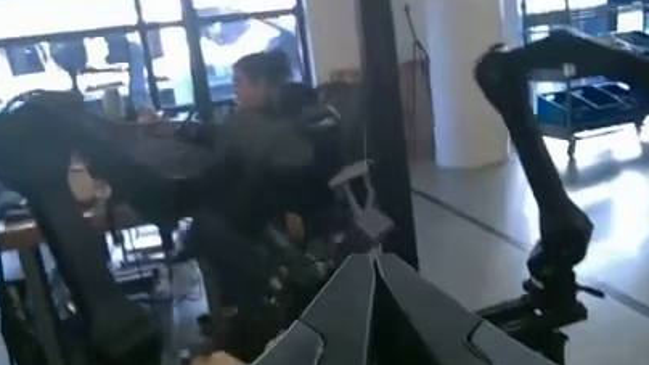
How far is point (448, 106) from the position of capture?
15.520 feet

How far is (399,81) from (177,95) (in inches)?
140.57

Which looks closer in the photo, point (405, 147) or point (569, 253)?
point (405, 147)

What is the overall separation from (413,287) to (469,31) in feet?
15.54

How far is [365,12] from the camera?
0.58m

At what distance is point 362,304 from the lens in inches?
3.11

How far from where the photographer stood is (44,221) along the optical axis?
1.854ft

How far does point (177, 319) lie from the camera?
2.43 m

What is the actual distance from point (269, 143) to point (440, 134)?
182.96 inches

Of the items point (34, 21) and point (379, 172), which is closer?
point (379, 172)

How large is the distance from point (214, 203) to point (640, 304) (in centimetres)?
245.5

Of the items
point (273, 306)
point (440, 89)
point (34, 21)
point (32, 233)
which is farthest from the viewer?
point (440, 89)

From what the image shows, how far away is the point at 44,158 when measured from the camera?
0.53 metres

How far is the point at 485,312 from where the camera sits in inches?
30.94

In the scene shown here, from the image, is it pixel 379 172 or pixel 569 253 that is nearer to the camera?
pixel 379 172

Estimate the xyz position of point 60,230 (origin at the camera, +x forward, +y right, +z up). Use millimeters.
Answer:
(567, -287, -52)

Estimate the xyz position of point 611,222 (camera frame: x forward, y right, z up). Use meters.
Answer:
(3.152, 1.757, -0.246)

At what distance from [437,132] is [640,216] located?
206.4 cm

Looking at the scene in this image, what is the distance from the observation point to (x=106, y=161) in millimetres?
475

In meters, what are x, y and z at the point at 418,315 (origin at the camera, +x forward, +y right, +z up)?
(0.076, 0.014, -0.020)

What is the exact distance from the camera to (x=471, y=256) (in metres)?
3.00

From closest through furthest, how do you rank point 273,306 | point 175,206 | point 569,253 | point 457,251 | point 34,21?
1. point 273,306
2. point 175,206
3. point 569,253
4. point 457,251
5. point 34,21

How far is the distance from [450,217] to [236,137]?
3379 millimetres
